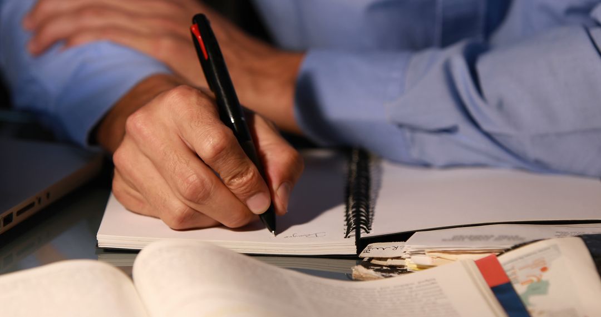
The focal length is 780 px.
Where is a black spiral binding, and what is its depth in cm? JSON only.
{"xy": [358, 194], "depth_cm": 50.0}
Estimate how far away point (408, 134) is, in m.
0.561
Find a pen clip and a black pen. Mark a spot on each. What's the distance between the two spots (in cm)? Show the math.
Pen clip: pixel (199, 39), depth ≈ 47.5 cm
Black pen: pixel (226, 98), depth ≈ 45.4 cm
Offset across the image ≈ 4.2 cm
Depth offset = 47.5 - 45.4 = 2.1 cm
Total distance = √(offset across the image² + depth offset²) = √(4.2² + 2.1²) = 4.7 cm
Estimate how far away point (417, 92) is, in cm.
55.3
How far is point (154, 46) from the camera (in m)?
0.646
